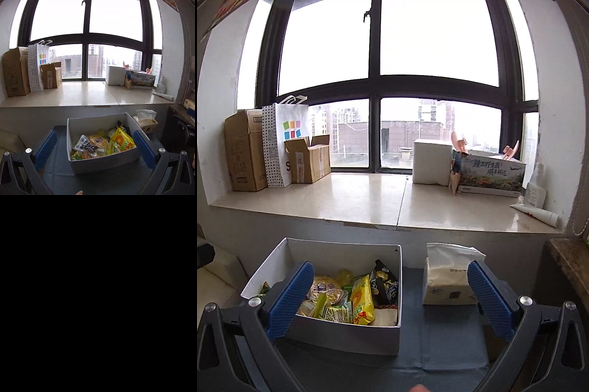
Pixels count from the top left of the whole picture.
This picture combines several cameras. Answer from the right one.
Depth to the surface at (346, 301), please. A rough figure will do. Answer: approximately 34cm
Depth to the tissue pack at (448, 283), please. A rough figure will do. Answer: approximately 34cm
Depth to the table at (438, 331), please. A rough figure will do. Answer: approximately 29cm
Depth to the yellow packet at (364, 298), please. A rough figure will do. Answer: approximately 29cm
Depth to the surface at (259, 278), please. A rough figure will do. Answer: approximately 28cm
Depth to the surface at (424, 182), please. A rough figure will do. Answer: approximately 79cm
